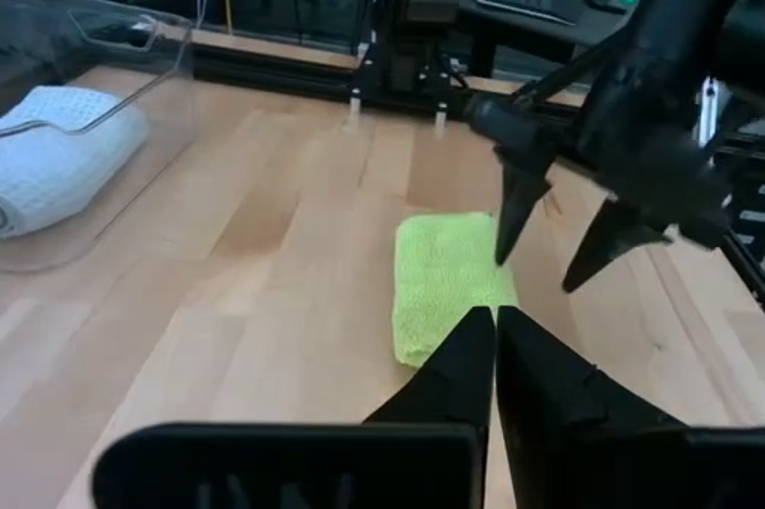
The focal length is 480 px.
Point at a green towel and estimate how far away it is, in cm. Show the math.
Pixel: (450, 277)
Edges: (396, 290), (514, 290)
Apparent span = 514 - 396 = 118 px
Actual span ~ 8.6 cm
Depth = focal length * actual span / apparent span = 480 * 8.6 / 118 = 35.0 cm
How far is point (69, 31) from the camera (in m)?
0.524
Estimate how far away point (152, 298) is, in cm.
32.2
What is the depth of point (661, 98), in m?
0.268
